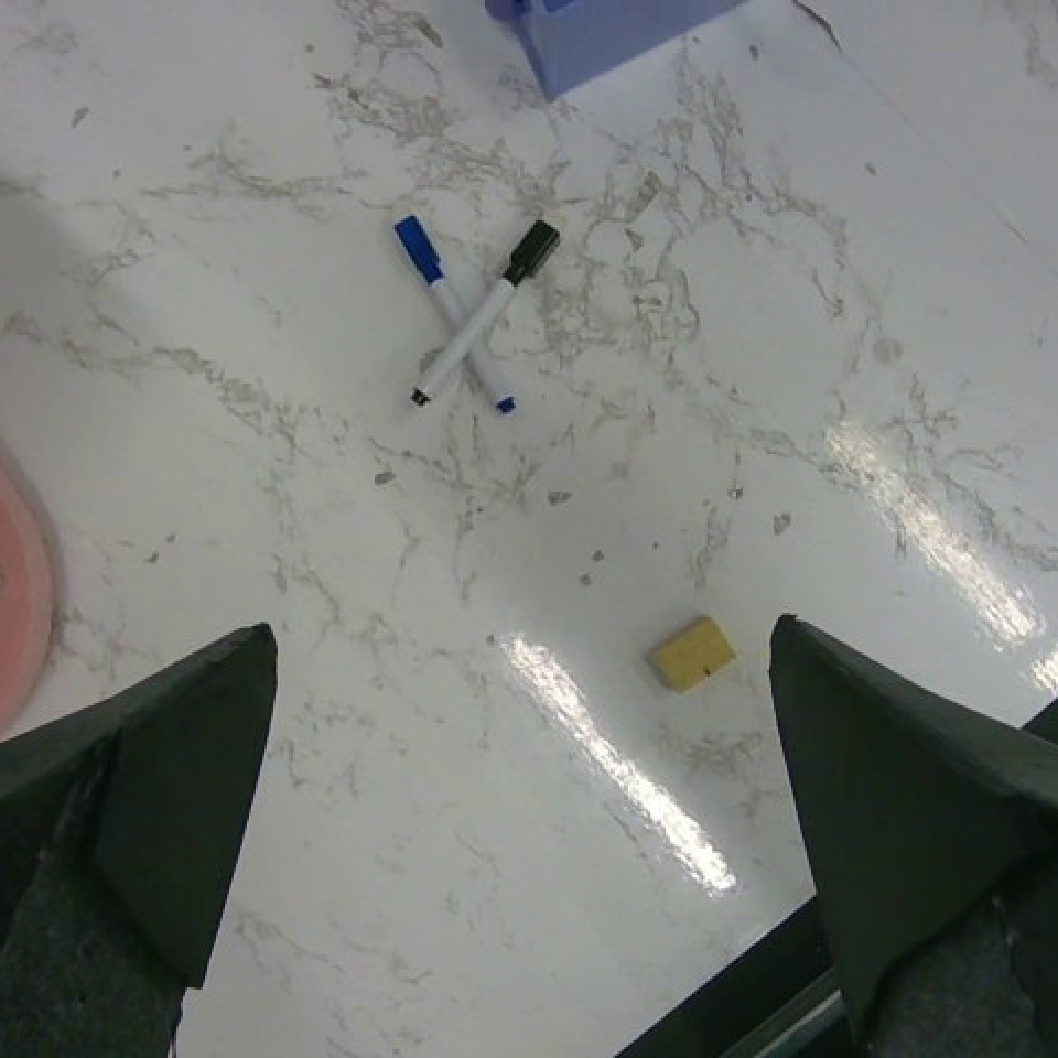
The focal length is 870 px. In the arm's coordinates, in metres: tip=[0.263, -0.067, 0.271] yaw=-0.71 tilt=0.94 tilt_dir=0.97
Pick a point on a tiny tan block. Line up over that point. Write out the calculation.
Tiny tan block: pixel (699, 651)
Going straight down, the gripper lands at: (606, 600)
Offset right in the image ≈ 0.042 m
Offset up in the image ≈ -0.023 m
Image right, in the arm's axes = (cos(yaw), sin(yaw)) = (cos(-0.71), sin(-0.71)) = (0.758, -0.652)
Image up, in the arm's axes = (-sin(yaw), cos(yaw)) = (0.652, 0.758)
Move = offset right * image right + offset up * image up = 0.042 * (0.758, -0.652) + (-0.023) * (0.652, 0.758) = (0.017, -0.045) m
Target = tip + move = (0.263, -0.067) + (0.017, -0.045) = (0.280, -0.112) m
Length of the move = sqrt(0.017^2 + (-0.045)^2) = 0.048 m
Already lined up (within 0.02 m)? 0.048 >= 0.02, so no
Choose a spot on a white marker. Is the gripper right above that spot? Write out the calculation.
White marker: pixel (532, 252)
Going straight down, the gripper lands at: (606, 600)
Offset right in the image ≈ -0.033 m
Offset up in the image ≈ 0.163 m
Image right, in the arm's axes = (cos(yaw), sin(yaw)) = (cos(-0.71), sin(-0.71)) = (0.758, -0.652)
Image up, in the arm's axes = (-sin(yaw), cos(yaw)) = (0.652, 0.758)
Move = offset right * image right + offset up * image up = -0.033 * (0.758, -0.652) + 0.163 * (0.652, 0.758) = (0.081, 0.145) m
Target = tip + move = (0.263, -0.067) + (0.081, 0.145) = (0.344, 0.078) m
Length of the move = sqrt(0.081^2 + 0.145^2) = 0.166 m
Lined up (within 0.02 m)? 0.166 >= 0.02, so no
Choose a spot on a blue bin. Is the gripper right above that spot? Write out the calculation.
Blue bin: pixel (576, 38)
Going straight down, the gripper lands at: (606, 600)
Offset right in the image ≈ -0.008 m
Offset up in the image ≈ 0.245 m
Image right, in the arm's axes = (cos(yaw), sin(yaw)) = (cos(-0.71), sin(-0.71)) = (0.758, -0.652)
Image up, in the arm's axes = (-sin(yaw), cos(yaw)) = (0.652, 0.758)
Move = offset right * image right + offset up * image up = -0.008 * (0.758, -0.652) + 0.245 * (0.652, 0.758) = (0.154, 0.191) m
Target = tip + move = (0.263, -0.067) + (0.154, 0.191) = (0.417, 0.124) m
Length of the move = sqrt(0.154^2 + 0.191^2) = 0.245 m
Lined up (within 0.02 m)? 0.245 >= 0.02, so no
